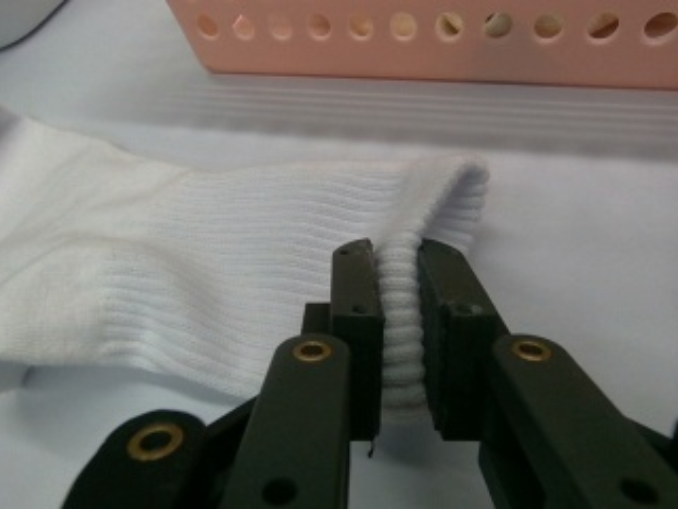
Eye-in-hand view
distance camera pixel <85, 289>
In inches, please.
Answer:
roughly 4.0 inches
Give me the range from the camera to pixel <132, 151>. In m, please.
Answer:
roughly 0.174 metres
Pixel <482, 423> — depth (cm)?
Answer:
roughly 7.3 centimetres
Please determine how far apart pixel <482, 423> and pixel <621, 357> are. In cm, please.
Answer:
roughly 5.0 centimetres
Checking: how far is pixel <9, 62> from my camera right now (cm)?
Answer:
roughly 23.2 centimetres
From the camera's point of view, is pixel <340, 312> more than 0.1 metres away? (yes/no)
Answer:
no
